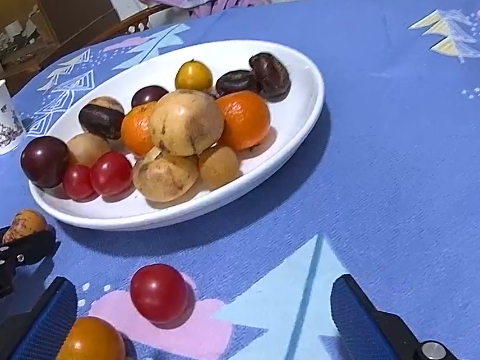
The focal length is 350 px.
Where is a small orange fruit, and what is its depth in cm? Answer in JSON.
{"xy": [91, 352], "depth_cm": 14.6}
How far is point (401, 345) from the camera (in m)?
0.07
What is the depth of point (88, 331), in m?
0.15
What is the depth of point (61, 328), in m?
0.10
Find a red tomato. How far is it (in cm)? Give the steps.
Position in the image: (159, 292)
Endpoints: (145, 265), (173, 321)
Apparent span = sqrt((173 - 145)^2 + (321 - 265)^2) = 63 px
Real span ≈ 3.3 cm
Depth = focal length * real span / apparent span = 350 * 3.3 / 63 = 18.3 cm
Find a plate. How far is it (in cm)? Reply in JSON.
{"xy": [292, 139], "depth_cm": 19.9}
